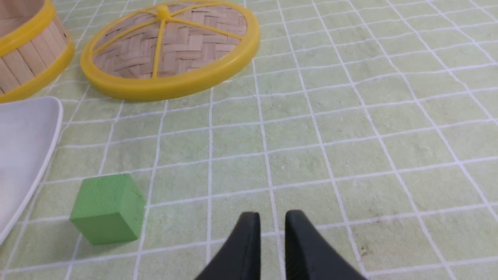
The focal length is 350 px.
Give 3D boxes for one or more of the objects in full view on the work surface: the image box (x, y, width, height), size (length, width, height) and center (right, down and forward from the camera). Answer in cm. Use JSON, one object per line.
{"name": "green cube", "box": [70, 174, 75, 71], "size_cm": [3.6, 3.4, 3.5], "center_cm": [-9.8, 5.2, 25.6]}

